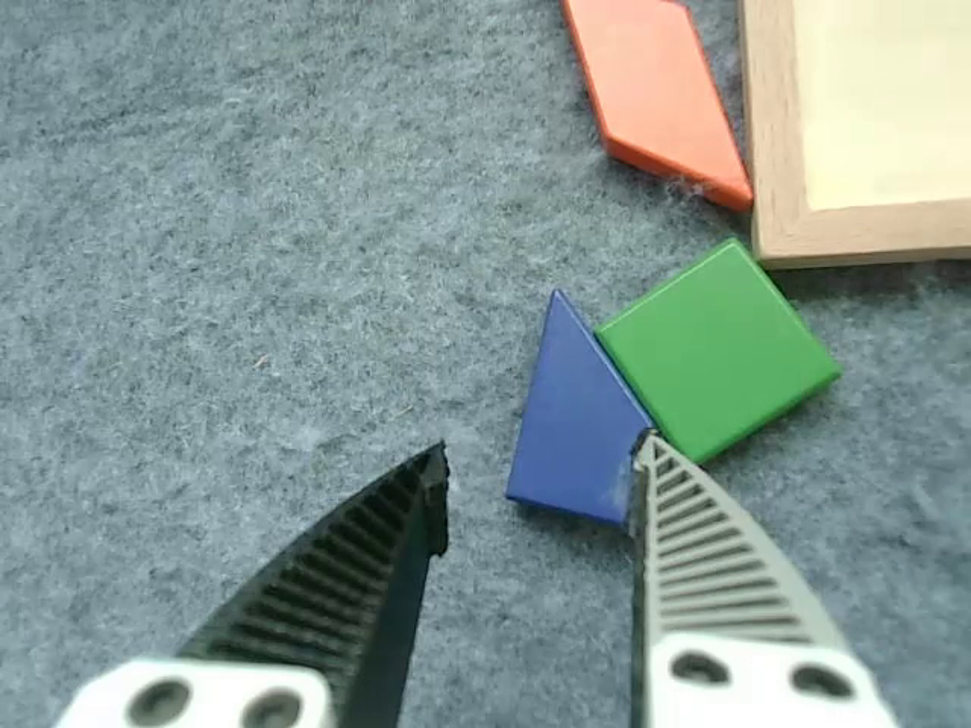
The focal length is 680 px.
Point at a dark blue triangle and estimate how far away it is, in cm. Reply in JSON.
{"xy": [569, 410], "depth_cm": 14.2}
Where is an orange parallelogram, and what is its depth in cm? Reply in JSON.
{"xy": [656, 91], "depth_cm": 15.0}
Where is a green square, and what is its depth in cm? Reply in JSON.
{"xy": [713, 349], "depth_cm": 13.7}
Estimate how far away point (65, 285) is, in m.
0.19
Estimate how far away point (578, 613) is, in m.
0.14
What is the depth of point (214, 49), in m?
0.19
